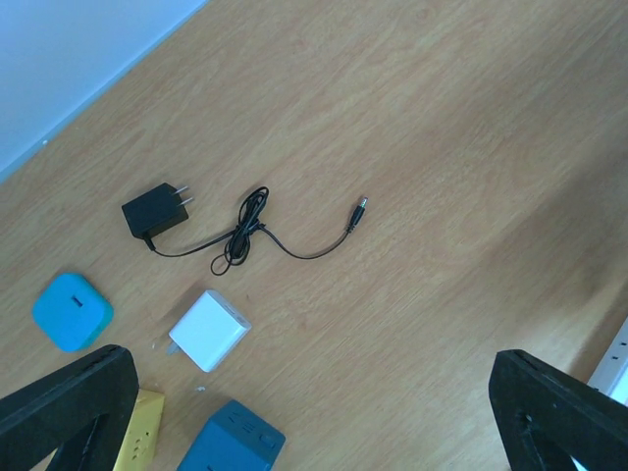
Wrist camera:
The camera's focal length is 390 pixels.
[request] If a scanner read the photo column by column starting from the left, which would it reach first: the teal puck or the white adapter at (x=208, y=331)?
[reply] the teal puck
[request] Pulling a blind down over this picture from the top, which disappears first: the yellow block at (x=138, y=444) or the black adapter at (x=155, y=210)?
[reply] the black adapter
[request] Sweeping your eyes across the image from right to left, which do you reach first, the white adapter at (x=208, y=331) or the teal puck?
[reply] the white adapter
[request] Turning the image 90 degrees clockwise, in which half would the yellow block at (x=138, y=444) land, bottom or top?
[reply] top
